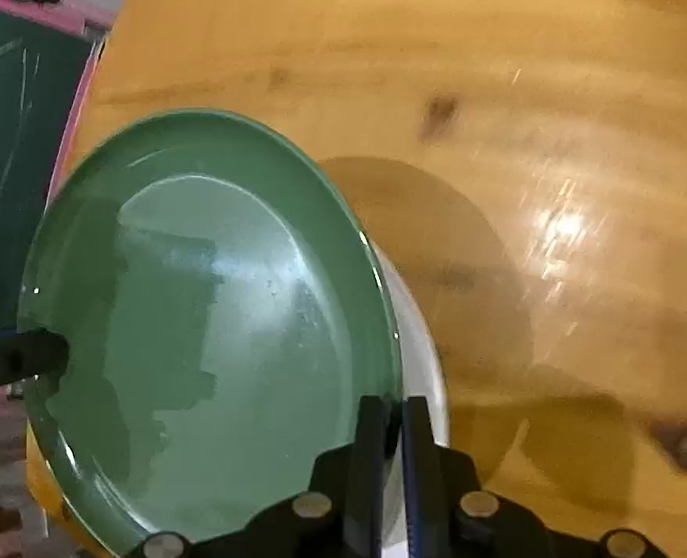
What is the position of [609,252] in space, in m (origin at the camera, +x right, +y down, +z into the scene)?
(0.105, -0.011, 0.170)

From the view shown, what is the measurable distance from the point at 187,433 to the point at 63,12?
0.608 metres

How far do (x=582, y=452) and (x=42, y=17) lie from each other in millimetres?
708

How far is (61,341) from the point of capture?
0.598ft

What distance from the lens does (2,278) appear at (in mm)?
504

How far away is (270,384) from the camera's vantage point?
0.148 meters

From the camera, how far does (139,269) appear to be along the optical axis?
6.78 inches

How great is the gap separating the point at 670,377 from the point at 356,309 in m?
0.130

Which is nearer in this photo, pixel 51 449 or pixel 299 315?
pixel 299 315

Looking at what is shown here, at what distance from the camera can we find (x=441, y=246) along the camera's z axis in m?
0.198

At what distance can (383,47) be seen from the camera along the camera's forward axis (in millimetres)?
220

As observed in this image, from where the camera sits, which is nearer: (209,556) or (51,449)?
(209,556)

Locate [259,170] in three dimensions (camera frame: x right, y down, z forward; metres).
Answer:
(-0.027, -0.034, 0.147)

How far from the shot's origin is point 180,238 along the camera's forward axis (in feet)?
0.539

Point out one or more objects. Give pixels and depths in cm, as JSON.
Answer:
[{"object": "round wooden table", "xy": [584, 137], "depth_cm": 17.7}]

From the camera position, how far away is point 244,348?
153 millimetres

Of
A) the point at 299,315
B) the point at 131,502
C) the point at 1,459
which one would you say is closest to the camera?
the point at 299,315

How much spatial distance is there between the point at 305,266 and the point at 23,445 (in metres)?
0.637
